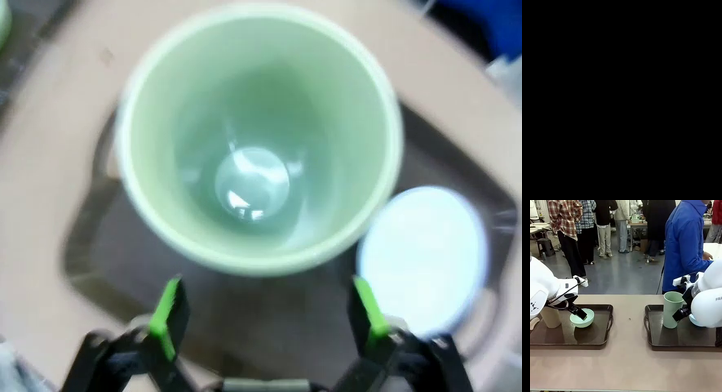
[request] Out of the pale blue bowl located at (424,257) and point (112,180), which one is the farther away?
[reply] point (112,180)
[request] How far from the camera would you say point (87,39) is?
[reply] approximately 25cm
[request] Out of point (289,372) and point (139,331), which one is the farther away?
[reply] point (289,372)
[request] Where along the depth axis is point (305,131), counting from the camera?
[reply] approximately 16cm
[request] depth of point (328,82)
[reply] approximately 11cm
